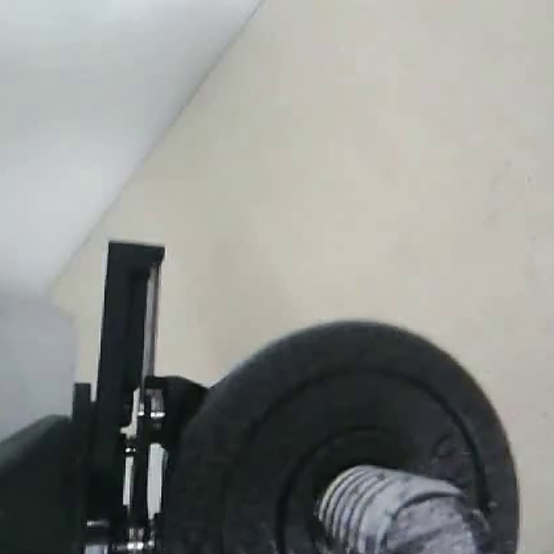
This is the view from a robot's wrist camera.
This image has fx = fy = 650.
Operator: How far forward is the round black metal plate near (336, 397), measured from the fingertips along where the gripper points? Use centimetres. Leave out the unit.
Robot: 1.4
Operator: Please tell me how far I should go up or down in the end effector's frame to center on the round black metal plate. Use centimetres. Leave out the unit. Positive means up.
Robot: 0.6
